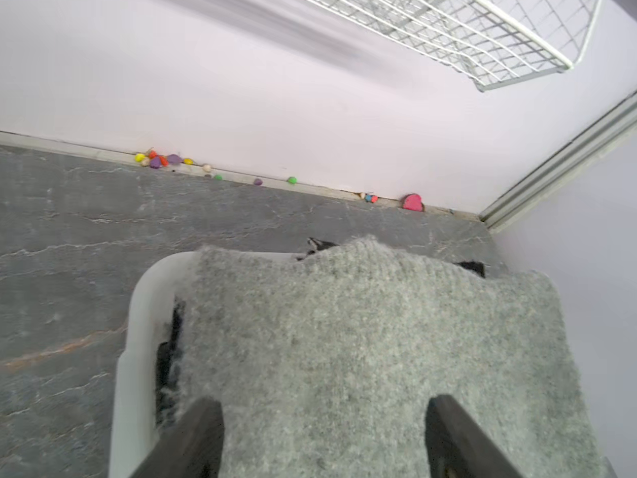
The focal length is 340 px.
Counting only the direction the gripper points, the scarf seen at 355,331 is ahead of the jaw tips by 3.8 inches.
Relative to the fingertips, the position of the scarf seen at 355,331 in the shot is higher.
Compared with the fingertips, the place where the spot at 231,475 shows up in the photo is lower.
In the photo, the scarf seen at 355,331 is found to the right of the gripper.
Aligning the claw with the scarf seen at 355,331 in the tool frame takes 0.9 inches right and 2.6 inches down.
